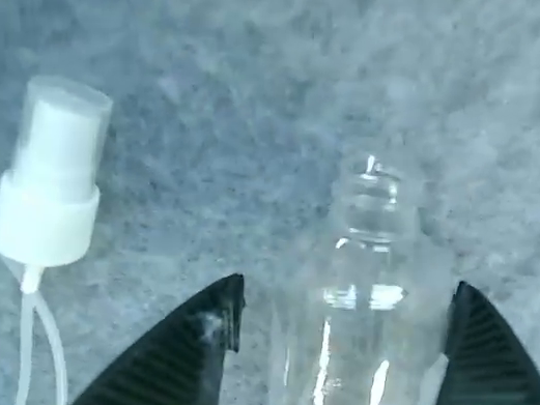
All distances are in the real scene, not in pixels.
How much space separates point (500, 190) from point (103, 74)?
101mm

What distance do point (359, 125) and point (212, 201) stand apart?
0.141 feet

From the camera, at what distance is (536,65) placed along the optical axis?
10.2 centimetres

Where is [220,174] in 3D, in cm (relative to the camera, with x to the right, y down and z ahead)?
(-1.3, -0.7, 12.2)

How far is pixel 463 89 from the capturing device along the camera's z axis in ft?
0.35

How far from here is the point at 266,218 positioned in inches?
4.95

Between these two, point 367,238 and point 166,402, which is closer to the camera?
point 166,402

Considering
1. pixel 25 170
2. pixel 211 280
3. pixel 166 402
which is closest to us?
pixel 166 402

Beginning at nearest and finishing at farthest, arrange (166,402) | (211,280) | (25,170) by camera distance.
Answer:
1. (166,402)
2. (25,170)
3. (211,280)

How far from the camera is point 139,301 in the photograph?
143 millimetres

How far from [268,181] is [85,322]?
7.7cm

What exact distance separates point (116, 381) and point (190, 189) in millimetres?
53

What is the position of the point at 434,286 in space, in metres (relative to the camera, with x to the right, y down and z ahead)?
(0.044, 0.022, 0.122)

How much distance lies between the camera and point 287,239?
0.13 metres

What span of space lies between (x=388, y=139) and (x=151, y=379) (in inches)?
2.92

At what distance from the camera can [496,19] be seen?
3.88 inches

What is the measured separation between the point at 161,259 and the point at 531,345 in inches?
4.37

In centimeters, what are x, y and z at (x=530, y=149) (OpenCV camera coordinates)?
(6.3, -1.3, 11.0)

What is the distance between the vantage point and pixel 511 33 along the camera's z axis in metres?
0.10

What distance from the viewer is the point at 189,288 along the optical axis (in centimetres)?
13.9

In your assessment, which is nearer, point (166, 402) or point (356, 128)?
point (166, 402)

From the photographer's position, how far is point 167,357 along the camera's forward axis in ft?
0.31
